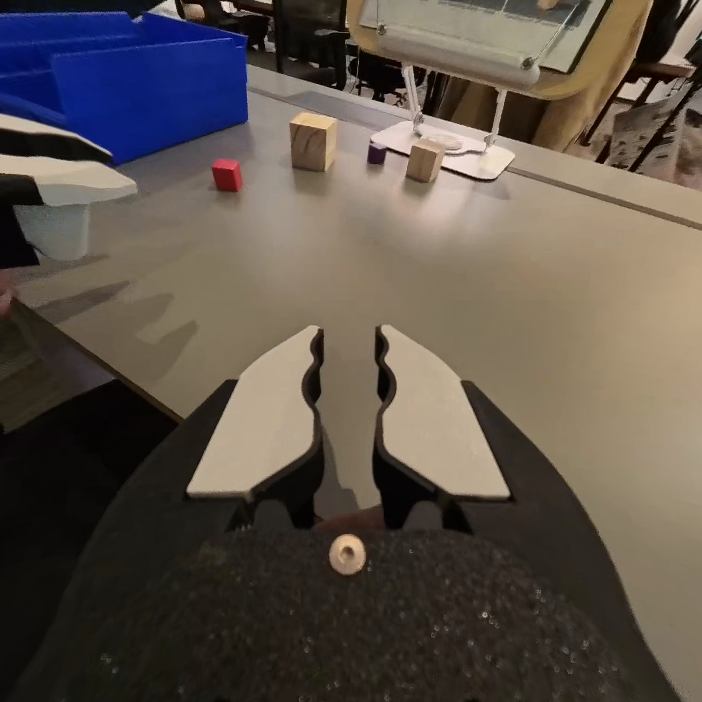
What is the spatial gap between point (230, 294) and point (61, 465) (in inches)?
8.96

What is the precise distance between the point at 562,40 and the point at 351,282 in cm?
36.9

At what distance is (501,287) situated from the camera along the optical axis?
0.29 meters

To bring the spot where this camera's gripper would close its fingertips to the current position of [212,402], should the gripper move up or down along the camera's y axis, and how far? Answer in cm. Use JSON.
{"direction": "down", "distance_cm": 2.5}

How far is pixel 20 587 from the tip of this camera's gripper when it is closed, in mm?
315

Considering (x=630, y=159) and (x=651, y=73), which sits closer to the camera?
(x=651, y=73)

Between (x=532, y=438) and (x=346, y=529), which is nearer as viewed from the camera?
(x=346, y=529)

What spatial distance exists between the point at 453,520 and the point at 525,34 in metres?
0.52

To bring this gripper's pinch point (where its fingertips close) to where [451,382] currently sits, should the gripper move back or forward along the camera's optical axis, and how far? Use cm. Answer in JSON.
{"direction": "back", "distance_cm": 5.1}

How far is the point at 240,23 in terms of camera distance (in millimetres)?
1903

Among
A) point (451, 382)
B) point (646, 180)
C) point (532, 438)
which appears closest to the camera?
point (451, 382)

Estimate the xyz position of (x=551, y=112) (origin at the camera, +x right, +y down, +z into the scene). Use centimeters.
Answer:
(83.5, -99.5, 122.6)

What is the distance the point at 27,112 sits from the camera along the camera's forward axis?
0.33 meters

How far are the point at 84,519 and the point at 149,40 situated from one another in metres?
0.72

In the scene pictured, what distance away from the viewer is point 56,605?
215 millimetres

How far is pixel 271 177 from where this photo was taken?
0.39m

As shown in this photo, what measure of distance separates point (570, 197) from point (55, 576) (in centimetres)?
72.2

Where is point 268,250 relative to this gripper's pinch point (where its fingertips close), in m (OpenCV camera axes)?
(-0.083, -0.091, 0.153)

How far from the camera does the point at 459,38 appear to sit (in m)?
0.36

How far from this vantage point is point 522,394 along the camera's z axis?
218 mm

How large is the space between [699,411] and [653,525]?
0.12 meters

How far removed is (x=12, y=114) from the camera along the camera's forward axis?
34.7cm

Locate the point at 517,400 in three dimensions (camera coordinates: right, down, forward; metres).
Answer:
(0.121, 0.036, 0.214)

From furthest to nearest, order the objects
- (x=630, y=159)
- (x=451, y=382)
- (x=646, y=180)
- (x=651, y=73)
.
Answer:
1. (x=630, y=159)
2. (x=651, y=73)
3. (x=646, y=180)
4. (x=451, y=382)

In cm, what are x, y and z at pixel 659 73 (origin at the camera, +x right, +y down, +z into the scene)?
(152.0, -136.5, 145.0)

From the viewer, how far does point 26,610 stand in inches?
8.29

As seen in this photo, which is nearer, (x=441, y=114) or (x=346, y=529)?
(x=346, y=529)
